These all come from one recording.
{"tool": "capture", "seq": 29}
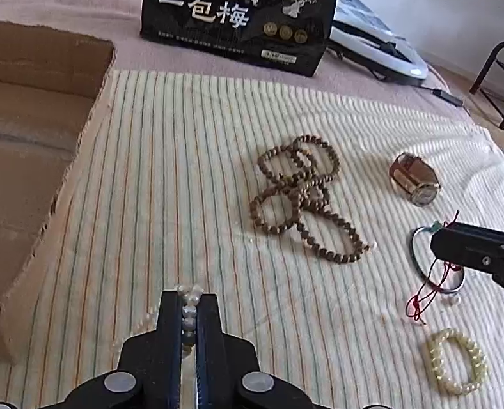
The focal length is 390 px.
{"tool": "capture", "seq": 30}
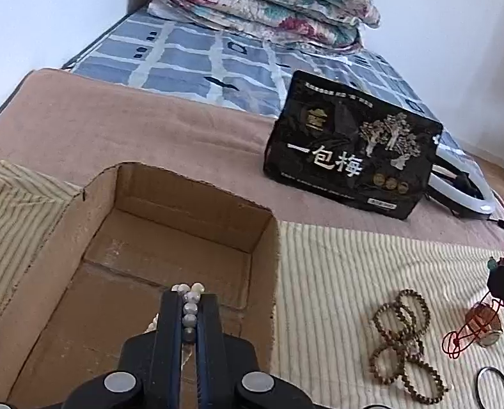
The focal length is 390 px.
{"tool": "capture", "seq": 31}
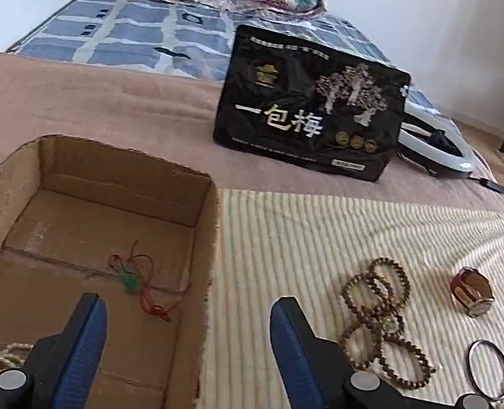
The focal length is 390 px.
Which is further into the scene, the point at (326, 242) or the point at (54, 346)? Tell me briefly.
The point at (326, 242), by depth.
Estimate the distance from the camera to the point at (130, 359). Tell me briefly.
It's 24.5 centimeters away.
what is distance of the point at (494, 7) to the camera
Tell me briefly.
That's 157.1 centimeters.
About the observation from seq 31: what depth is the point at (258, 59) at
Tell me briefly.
Looks like 44.5 centimeters.
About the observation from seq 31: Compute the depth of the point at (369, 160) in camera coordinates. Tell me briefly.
Looks like 50.2 centimeters.
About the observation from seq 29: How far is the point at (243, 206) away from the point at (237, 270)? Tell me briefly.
That's roughly 5.7 centimeters.
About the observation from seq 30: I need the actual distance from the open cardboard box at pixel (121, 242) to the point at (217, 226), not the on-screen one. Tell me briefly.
It's about 9.7 centimeters.
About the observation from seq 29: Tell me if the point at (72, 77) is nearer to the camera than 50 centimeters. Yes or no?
yes
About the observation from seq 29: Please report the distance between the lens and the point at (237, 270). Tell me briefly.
It's about 26.0 centimeters away.
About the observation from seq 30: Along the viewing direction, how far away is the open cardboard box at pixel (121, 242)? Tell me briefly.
It's 35.6 centimeters away.
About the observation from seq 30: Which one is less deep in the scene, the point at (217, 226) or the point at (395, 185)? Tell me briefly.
The point at (217, 226) is closest.
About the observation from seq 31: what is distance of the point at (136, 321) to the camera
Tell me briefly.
Somewhere near 26.8 centimeters.
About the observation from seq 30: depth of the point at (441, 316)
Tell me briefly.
About 42.8 centimeters.
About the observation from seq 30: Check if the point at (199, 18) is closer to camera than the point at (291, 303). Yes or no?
no
